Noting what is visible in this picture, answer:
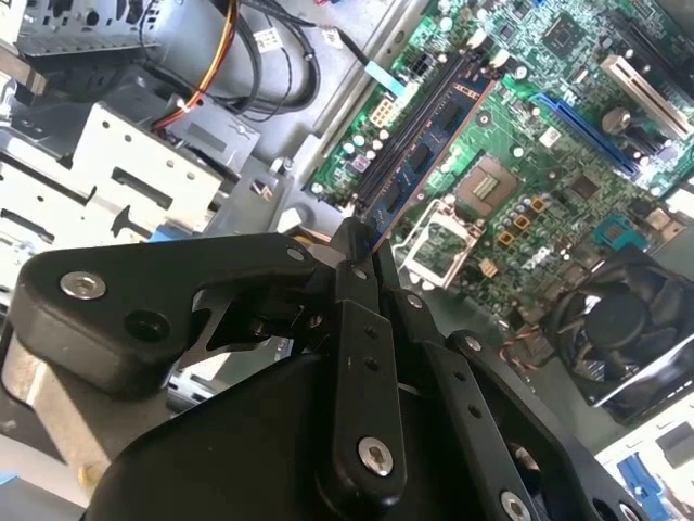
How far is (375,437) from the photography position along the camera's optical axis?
0.067m

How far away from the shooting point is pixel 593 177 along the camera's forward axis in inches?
13.58

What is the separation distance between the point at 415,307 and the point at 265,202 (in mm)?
194

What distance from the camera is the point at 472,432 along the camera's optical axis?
7.5cm

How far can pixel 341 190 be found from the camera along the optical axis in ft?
1.151

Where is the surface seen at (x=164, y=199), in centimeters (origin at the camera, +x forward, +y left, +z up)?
(20.1, 8.6, 2.9)

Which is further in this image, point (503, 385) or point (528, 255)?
point (528, 255)

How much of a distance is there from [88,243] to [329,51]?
21.1cm

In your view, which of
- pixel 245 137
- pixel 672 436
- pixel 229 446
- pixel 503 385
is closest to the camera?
pixel 229 446

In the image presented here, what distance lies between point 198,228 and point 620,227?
32.8cm

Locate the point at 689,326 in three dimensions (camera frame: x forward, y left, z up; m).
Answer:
(0.247, -0.199, -0.039)

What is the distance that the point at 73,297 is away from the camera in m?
0.067

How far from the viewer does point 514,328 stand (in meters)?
0.395

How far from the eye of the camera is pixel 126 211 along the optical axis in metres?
0.204

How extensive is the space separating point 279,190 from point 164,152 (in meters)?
0.130

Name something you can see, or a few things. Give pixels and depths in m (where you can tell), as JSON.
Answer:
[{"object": "board", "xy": [542, 175], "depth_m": 0.344}, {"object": "ram", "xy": [423, 152]}]

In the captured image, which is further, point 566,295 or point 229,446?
point 566,295

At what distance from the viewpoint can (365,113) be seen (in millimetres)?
320
